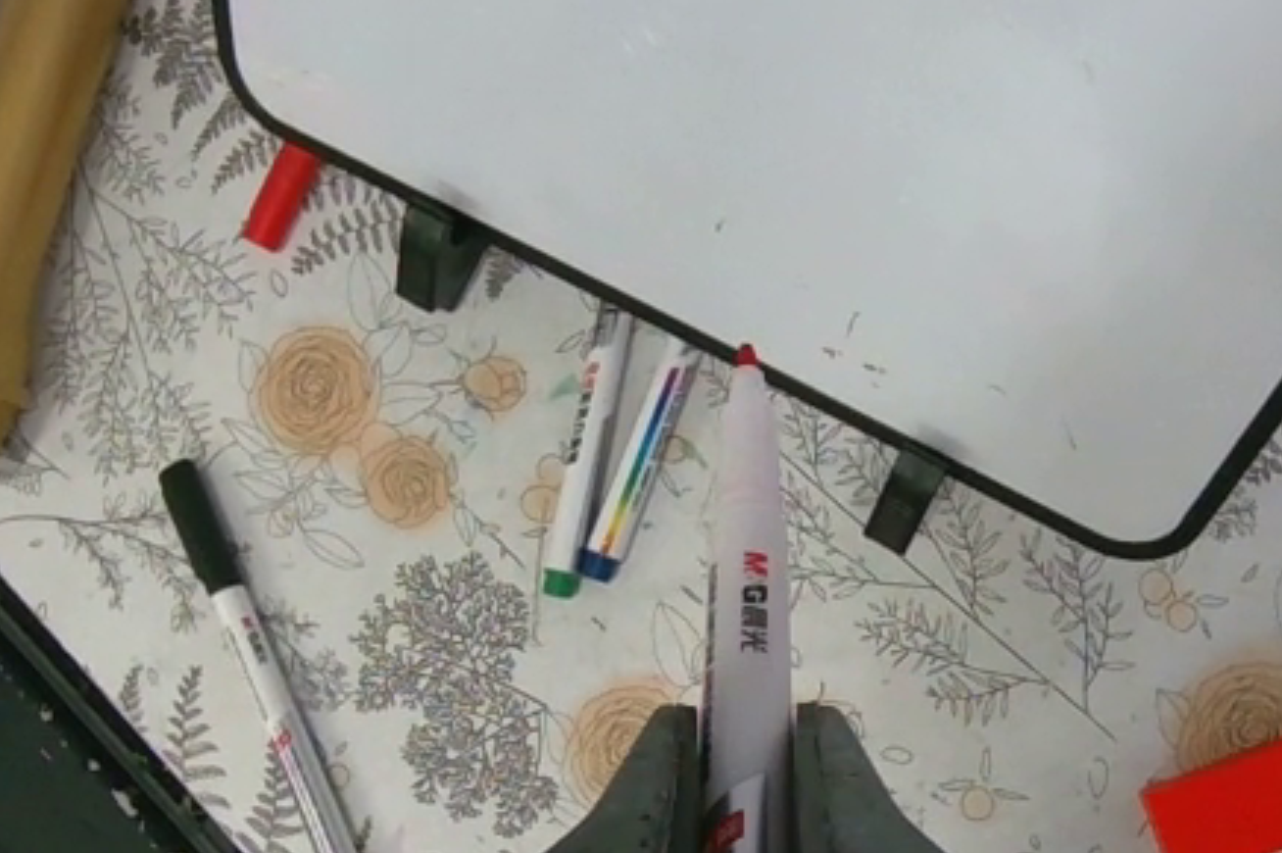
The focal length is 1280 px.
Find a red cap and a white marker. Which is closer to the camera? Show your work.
Red cap: pixel (277, 192), depth: about 38.2 cm
White marker: pixel (748, 560), depth: about 15.2 cm
Depths: 15.2 < 38.2
Answer: white marker
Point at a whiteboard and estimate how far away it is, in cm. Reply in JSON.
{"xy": [910, 119], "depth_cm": 27.8}
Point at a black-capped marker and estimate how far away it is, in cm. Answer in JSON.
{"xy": [263, 677], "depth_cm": 37.4}
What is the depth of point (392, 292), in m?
0.383
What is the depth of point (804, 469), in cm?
36.3
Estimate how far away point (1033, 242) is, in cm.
28.1
